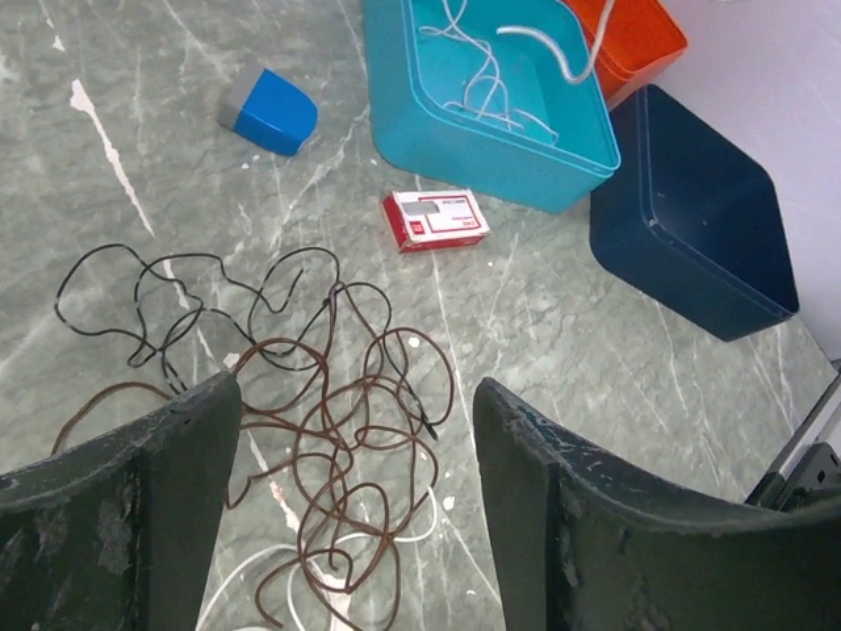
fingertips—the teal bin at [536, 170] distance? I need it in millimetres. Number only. 314
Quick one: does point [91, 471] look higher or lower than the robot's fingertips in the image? lower
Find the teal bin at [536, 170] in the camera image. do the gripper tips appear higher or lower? lower
